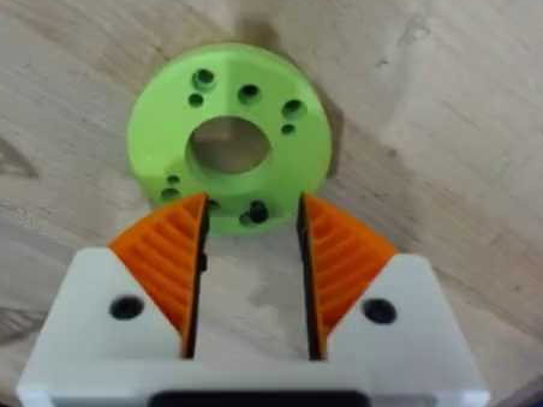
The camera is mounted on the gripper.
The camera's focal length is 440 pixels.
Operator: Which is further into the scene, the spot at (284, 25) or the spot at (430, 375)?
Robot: I think the spot at (284, 25).
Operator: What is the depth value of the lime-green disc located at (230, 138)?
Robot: Close to 204 millimetres.
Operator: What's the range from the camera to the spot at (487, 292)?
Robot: Roughly 267 millimetres from the viewpoint.
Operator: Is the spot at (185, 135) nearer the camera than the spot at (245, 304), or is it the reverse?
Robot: The spot at (185, 135) is closer.
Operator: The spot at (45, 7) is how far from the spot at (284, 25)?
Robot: 97 millimetres or so.
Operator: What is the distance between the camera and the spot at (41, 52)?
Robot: Roughly 181 millimetres from the viewpoint.
